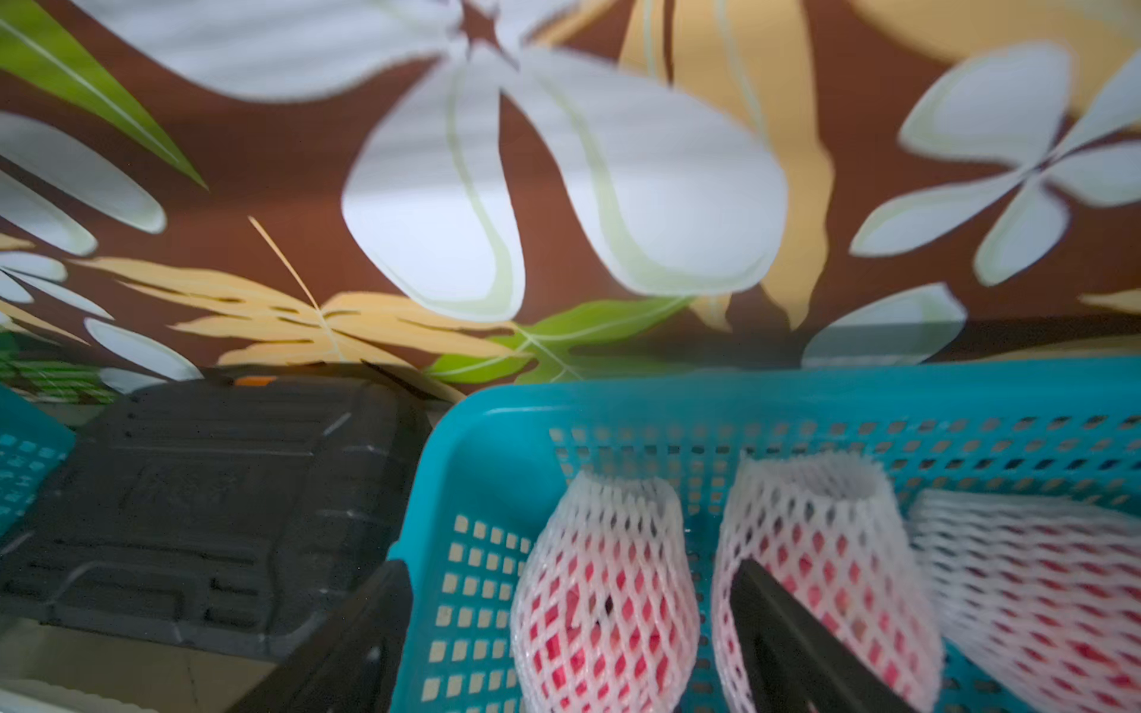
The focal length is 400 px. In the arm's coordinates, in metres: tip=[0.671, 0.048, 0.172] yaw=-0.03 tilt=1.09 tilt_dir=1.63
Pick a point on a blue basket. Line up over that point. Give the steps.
Blue basket: pixel (1028, 426)
Where the gripper would land: (602, 613)
Gap right in the picture ≈ 0.162 m
Gap up in the picture ≈ 0.054 m
Picture right, in the arm's axes = (cos(yaw), sin(yaw)) = (cos(-0.03), sin(-0.03)) = (1.000, -0.030)
Picture up, in the arm's axes = (-sin(yaw), cos(yaw)) = (0.030, 1.000)
Move = gap right * picture right + gap up * picture up = 0.162 * (1.000, -0.030) + 0.054 * (0.030, 1.000) = (0.164, 0.049) m
Goal = tip + move = (0.671, 0.048) + (0.164, 0.049) = (0.835, 0.097) m
Distance to move = sqrt(0.164^2 + 0.049^2) = 0.171 m
Lined up to begin with (within 0.02 m)? 0.171 >= 0.02, so no
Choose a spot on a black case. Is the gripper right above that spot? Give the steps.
Black case: pixel (216, 516)
Where the gripper would land: (602, 613)
Gap right in the picture ≈ -0.210 m
Gap up in the picture ≈ 0.045 m
Picture right, in the arm's axes = (cos(yaw), sin(yaw)) = (cos(-0.03), sin(-0.03)) = (1.000, -0.030)
Picture up, in the arm's axes = (-sin(yaw), cos(yaw)) = (0.030, 1.000)
Move = gap right * picture right + gap up * picture up = -0.210 * (1.000, -0.030) + 0.045 * (0.030, 1.000) = (-0.209, 0.051) m
Goal = tip + move = (0.671, 0.048) + (-0.209, 0.051) = (0.462, 0.099) m
Distance to move = sqrt((-0.209)^2 + 0.051^2) = 0.215 m
Lined up (within 0.02 m)? 0.215 >= 0.02, so no
